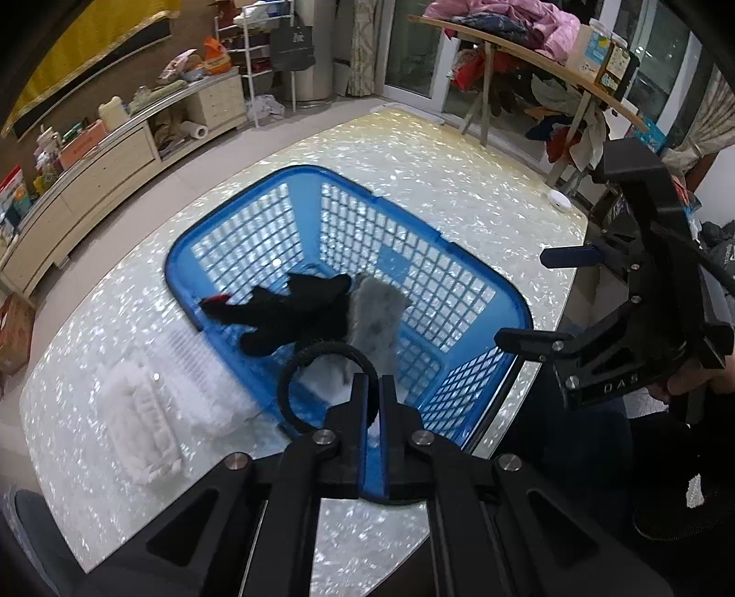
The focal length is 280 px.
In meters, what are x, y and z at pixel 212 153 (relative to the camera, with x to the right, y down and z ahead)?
(-0.902, -0.881, 1.236)

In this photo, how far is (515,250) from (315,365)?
35.5 centimetres

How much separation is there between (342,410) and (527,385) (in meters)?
0.30

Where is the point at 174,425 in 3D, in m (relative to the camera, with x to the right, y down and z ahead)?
(-0.226, 0.135, 0.244)

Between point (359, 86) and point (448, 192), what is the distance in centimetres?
183.3

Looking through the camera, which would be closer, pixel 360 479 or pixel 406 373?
pixel 360 479

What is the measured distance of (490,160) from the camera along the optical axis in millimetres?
545

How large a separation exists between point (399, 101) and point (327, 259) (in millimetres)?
2074

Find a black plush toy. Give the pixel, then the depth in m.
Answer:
(294, 312), 0.248 m

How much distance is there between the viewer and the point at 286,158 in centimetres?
48.4

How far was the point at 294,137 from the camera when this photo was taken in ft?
4.41

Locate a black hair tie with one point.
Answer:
(327,384)

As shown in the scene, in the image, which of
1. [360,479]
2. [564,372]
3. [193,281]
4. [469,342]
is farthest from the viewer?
[469,342]

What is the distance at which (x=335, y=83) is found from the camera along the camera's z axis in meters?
1.60

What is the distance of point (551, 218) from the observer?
0.47 m

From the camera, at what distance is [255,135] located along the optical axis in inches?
52.91

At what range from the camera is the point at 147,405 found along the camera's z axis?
23.5cm

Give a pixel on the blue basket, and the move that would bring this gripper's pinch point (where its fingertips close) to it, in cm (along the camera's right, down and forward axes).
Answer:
(469,257), offset (7.9, -7.5, 8.3)

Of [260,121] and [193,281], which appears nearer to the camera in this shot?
[193,281]

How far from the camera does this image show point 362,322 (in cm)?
22.9
